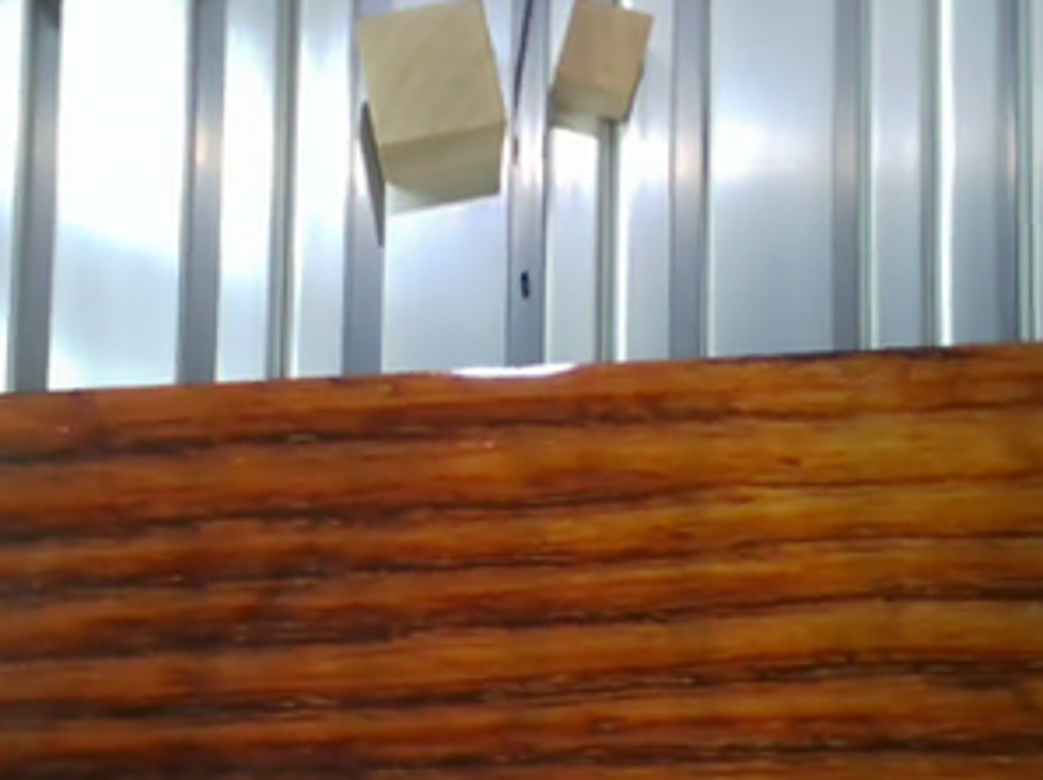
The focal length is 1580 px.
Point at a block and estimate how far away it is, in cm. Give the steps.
Location: (607, 40)
Endpoints: (584, 127), (616, 9)
Apparent span = √((616 - 584)² + (127 - 9)²) = 122 px
Real span ≈ 3.1 cm
Depth = focal length × real span / apparent span = 1580 × 3.1 / 122 = 40.1 cm
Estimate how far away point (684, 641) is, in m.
0.379
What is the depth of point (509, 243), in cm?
38.9
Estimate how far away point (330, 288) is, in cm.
38.6
